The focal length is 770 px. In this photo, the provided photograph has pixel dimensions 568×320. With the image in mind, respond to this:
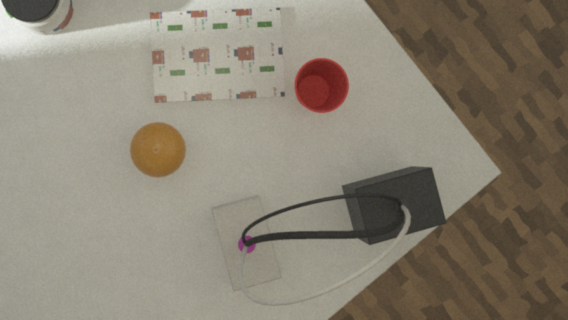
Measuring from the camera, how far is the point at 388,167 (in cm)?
117.4

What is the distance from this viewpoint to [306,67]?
3.561 ft

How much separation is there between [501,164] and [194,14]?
3.795 ft

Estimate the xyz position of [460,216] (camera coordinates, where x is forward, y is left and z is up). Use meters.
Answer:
(2.019, -0.461, -0.147)

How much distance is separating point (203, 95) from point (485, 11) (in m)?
1.13

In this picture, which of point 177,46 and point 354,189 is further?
point 177,46

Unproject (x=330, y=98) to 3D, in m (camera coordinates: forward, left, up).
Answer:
(1.141, -0.069, 0.090)

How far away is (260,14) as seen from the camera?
45.09 inches

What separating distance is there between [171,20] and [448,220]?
3.685ft

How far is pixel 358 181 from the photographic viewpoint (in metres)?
1.16

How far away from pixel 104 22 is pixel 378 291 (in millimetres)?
1140

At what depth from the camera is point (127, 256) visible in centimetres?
114.1

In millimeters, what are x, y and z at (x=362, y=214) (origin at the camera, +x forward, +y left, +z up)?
(1056, -107, -74)

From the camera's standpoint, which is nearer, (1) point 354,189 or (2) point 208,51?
(1) point 354,189

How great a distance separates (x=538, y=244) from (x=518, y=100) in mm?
384

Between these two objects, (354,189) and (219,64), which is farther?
(219,64)

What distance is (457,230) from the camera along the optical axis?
79.45 inches

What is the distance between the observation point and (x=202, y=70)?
113.8cm

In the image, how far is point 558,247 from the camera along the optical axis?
6.700 feet

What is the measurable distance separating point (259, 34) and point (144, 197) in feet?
0.96

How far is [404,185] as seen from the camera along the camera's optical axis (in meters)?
1.06
